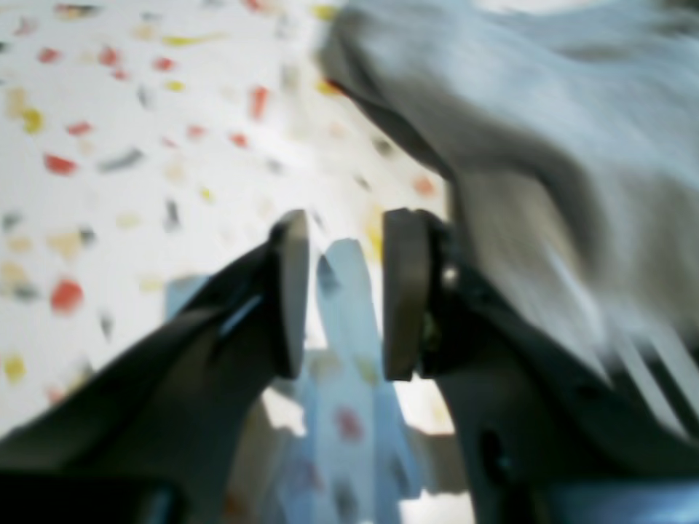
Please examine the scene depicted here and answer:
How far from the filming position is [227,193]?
0.526ft

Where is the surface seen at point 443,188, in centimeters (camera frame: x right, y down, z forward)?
(3.9, -3.0, 16.3)

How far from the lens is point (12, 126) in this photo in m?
0.17

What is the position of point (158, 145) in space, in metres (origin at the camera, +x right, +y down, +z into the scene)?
(-0.079, -0.049, 0.166)

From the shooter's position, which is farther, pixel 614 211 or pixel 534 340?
pixel 614 211

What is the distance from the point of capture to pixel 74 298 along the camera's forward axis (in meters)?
0.15

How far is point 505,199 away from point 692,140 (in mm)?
79

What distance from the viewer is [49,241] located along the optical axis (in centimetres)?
15.3

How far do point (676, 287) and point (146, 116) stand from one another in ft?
0.71

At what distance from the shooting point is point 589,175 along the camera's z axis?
142 mm

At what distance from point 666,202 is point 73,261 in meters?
0.22

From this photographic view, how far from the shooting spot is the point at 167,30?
0.600 feet

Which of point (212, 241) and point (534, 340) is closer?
point (534, 340)

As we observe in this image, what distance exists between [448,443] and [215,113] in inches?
6.28

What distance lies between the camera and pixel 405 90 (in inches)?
6.25

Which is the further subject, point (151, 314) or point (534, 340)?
point (151, 314)

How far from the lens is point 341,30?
176 millimetres

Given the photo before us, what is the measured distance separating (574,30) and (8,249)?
0.841 feet

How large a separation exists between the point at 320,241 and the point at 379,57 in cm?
8.0

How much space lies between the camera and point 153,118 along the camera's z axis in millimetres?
169

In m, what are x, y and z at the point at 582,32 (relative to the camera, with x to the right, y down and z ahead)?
(0.107, -0.105, 0.179)
